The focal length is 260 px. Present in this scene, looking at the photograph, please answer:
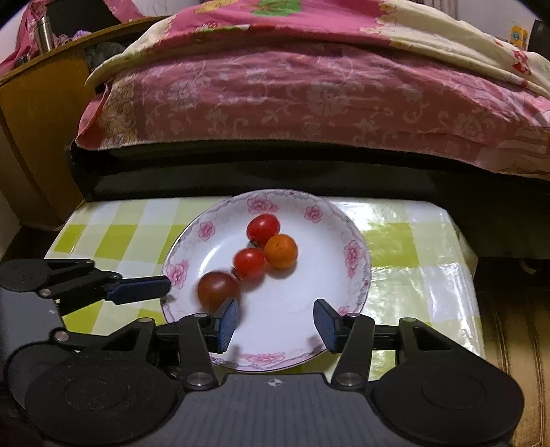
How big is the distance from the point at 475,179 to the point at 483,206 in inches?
1.94

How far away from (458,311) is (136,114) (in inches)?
16.95

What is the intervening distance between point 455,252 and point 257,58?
0.30m

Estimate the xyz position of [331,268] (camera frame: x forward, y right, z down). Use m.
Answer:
(0.224, 0.049, 0.024)

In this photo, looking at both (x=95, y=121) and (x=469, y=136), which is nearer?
(x=469, y=136)

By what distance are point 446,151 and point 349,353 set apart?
264 millimetres

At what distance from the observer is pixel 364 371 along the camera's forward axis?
0.06 m

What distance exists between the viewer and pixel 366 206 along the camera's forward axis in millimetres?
274

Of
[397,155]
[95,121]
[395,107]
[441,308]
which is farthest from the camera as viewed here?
[95,121]

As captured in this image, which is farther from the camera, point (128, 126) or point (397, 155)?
point (128, 126)

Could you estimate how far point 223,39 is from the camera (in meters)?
0.22

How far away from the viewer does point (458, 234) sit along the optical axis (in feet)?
0.81

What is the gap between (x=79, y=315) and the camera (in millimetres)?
223

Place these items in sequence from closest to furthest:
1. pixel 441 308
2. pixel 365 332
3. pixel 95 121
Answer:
pixel 365 332, pixel 441 308, pixel 95 121

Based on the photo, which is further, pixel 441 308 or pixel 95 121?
pixel 95 121

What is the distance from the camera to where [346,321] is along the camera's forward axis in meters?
0.10

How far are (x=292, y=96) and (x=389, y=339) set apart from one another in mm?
238

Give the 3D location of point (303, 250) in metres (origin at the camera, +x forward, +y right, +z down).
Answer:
(0.245, 0.024, 0.008)

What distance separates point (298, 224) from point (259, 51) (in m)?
0.20

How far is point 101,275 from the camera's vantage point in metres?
0.14

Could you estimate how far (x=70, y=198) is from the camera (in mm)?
597

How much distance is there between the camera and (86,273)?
0.476 feet

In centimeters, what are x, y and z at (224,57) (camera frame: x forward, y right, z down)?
(23.0, -6.0, -21.0)
